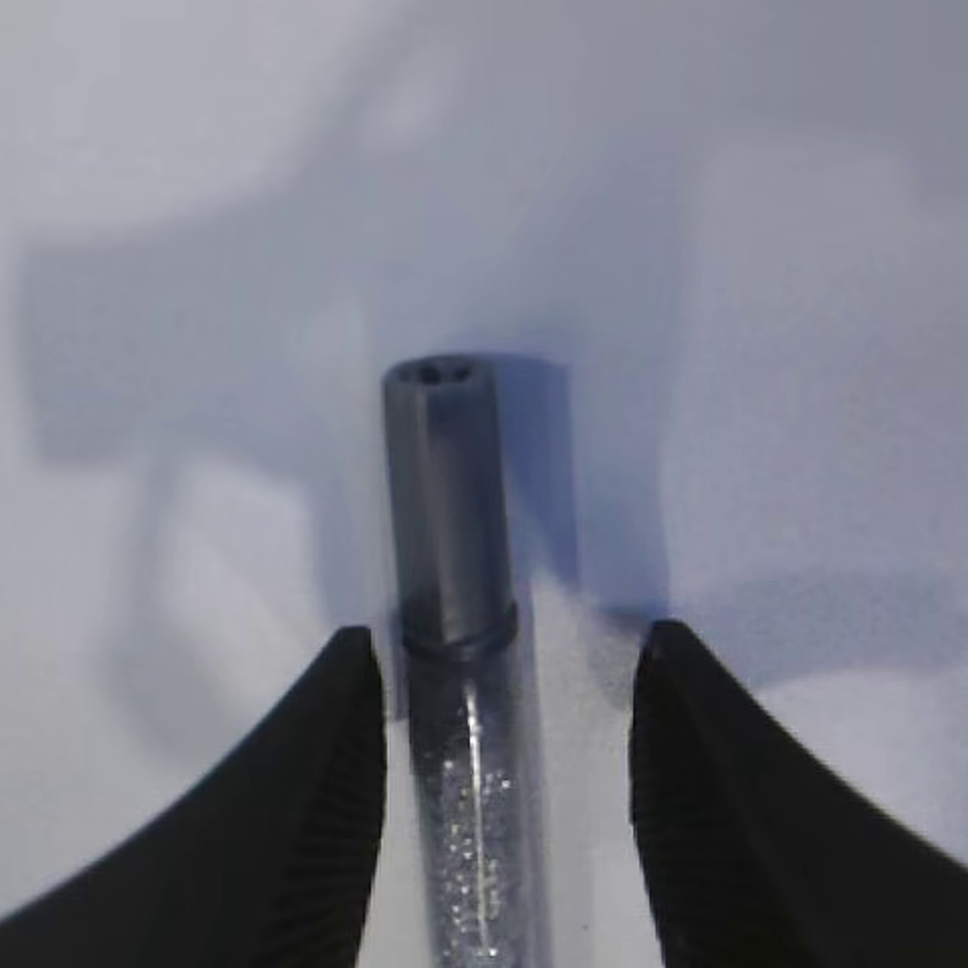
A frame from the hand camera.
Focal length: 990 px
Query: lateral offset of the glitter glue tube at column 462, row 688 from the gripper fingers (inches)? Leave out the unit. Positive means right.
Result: -0.2
